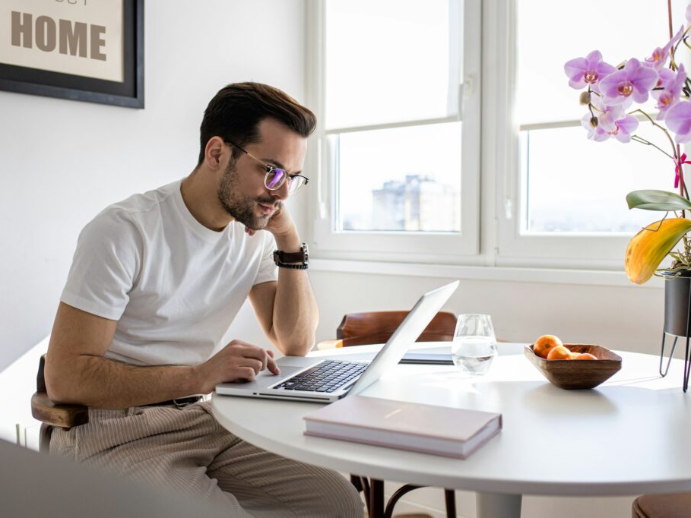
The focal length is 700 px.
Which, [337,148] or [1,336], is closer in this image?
[1,336]

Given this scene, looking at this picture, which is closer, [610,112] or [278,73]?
[610,112]

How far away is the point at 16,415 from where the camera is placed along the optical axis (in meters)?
2.24

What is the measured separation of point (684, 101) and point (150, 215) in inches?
44.7

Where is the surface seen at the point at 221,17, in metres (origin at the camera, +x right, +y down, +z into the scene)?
(-0.52, -1.01, 2.91)

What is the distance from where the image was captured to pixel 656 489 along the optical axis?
0.88 metres

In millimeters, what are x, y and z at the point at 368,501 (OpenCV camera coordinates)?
(69, 736, 2115)

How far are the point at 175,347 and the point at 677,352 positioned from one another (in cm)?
151

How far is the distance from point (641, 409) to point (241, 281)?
102cm

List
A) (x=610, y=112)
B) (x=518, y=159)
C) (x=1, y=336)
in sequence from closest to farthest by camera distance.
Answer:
(x=610, y=112) → (x=1, y=336) → (x=518, y=159)

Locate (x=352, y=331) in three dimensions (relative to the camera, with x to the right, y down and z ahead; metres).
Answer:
(0.02, 0.25, 2.44)

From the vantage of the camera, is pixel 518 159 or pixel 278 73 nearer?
pixel 518 159

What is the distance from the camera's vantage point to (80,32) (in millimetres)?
2377

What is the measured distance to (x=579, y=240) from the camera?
96.7 inches

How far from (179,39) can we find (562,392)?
2.09 meters

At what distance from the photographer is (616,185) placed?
7.92 feet

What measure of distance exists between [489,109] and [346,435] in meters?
1.95

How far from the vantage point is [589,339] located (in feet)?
7.79

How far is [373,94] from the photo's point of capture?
3.08m

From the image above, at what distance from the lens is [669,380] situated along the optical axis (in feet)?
4.74

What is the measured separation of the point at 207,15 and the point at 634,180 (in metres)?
1.77

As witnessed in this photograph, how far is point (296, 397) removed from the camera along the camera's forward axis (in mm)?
1253

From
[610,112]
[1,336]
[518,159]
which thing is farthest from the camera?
[518,159]
